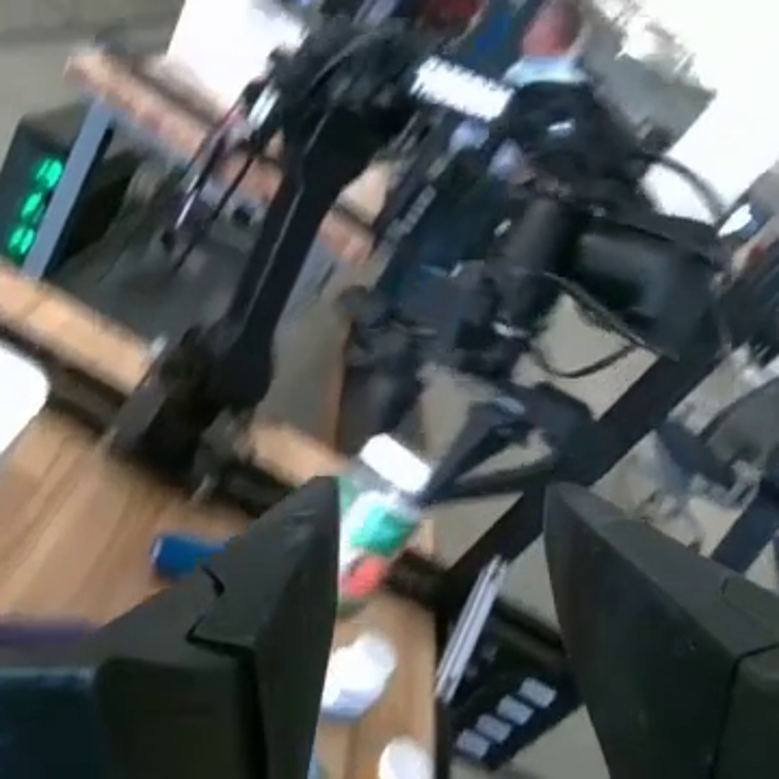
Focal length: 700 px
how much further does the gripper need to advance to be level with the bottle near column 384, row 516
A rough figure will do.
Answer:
approximately 29 centimeters
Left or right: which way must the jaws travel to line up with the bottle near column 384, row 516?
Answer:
left
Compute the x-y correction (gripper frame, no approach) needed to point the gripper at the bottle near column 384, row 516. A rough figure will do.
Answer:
left: 1 centimeter; down: 17 centimeters
